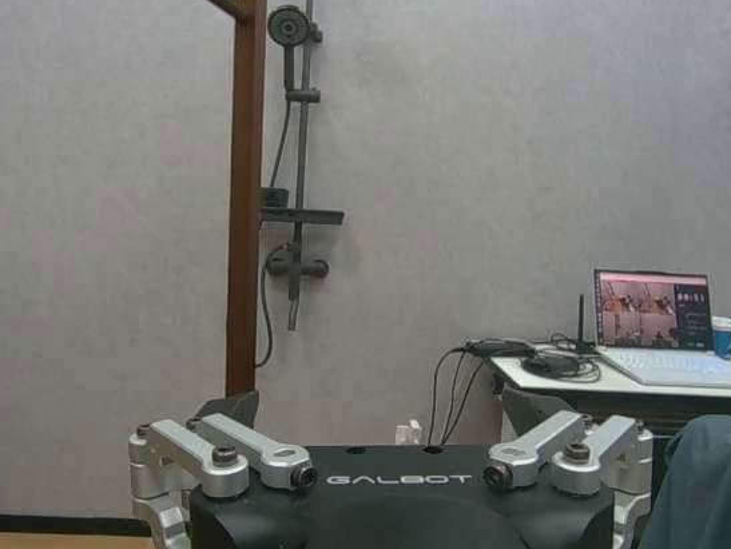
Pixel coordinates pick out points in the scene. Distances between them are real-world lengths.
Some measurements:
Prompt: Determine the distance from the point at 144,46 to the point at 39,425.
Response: approx 1.29 metres

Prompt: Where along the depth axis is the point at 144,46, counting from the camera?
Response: 1.64 metres.

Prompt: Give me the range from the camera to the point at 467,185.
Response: About 1.71 metres.

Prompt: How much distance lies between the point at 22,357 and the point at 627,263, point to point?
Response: Close to 2.03 metres.

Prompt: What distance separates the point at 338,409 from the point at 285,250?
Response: Best guess: 0.56 metres.

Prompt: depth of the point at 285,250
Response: It's about 1.67 metres away.

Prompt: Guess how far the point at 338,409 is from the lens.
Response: About 1.76 metres from the camera.

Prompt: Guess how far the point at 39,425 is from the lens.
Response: I'd say 1.73 metres.

